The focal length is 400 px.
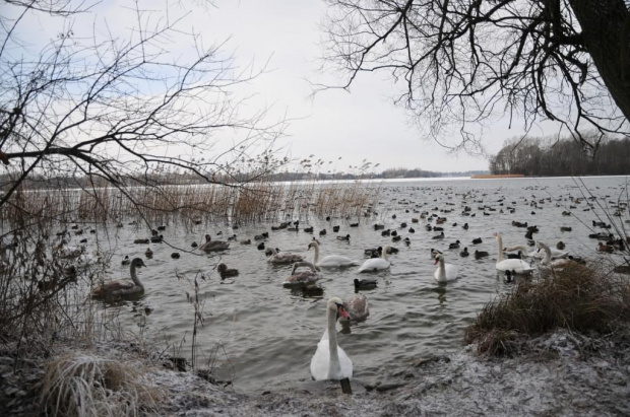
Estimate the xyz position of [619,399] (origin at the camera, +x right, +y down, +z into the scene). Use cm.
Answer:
(247, 155, 327)

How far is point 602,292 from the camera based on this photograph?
15.5 ft

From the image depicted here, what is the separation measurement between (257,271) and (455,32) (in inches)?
303

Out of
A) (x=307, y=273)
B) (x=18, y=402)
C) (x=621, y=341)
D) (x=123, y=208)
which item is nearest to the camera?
(x=18, y=402)

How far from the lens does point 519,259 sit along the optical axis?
10.2 meters

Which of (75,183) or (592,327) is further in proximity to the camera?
(592,327)

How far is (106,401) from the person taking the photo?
2973 millimetres

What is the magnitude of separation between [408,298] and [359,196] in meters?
17.4

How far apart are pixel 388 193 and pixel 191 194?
3667cm

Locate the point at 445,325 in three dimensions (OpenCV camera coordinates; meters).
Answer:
(2.06, 1.84, 6.36)

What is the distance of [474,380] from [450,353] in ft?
3.32

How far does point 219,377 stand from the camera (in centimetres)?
489

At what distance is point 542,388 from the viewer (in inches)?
141

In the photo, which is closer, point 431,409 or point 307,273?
point 431,409

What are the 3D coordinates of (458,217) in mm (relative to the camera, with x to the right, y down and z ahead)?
(8036, 511, 22516)

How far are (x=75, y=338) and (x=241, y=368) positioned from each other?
1961mm

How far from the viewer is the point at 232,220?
2092 centimetres

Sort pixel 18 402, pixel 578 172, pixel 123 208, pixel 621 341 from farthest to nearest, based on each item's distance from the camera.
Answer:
pixel 123 208 → pixel 578 172 → pixel 621 341 → pixel 18 402

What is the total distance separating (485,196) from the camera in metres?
39.7

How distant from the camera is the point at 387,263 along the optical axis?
1054 centimetres

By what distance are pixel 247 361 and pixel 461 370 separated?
275 cm

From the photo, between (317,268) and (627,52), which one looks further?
(317,268)

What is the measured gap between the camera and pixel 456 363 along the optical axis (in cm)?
448
